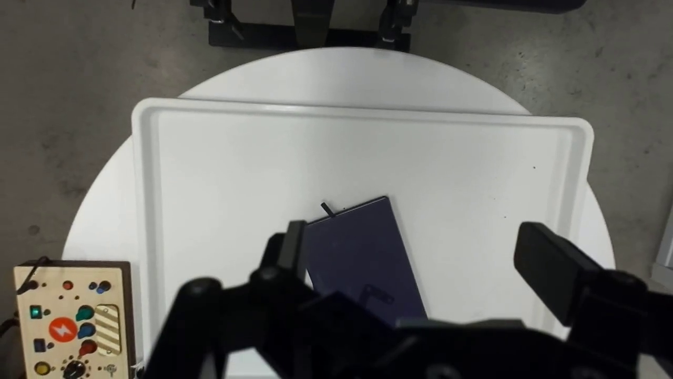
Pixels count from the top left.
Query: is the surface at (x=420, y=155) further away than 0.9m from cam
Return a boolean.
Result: False
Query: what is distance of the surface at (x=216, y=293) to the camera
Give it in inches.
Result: 4.1in or so.
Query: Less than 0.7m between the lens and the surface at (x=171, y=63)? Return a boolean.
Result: False
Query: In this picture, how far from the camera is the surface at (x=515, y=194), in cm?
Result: It's about 59.3cm away.
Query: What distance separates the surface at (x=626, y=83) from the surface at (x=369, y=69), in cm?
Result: Around 128.8cm, point to point.
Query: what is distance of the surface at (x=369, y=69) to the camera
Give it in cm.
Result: It's about 54.3cm away.
